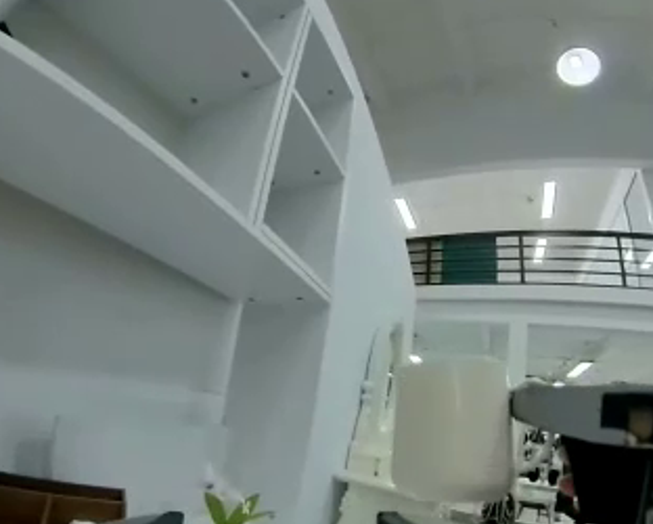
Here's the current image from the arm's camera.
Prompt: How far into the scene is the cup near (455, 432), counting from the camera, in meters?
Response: 0.174 meters

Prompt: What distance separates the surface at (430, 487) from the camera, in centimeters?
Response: 16.0 centimeters

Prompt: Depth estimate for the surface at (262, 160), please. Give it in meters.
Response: 0.494 meters

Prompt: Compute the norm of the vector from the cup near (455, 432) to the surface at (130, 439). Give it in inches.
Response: 20.0 inches

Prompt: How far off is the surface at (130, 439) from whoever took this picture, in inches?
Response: 16.0 inches

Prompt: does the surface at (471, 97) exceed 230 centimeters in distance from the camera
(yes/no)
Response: yes

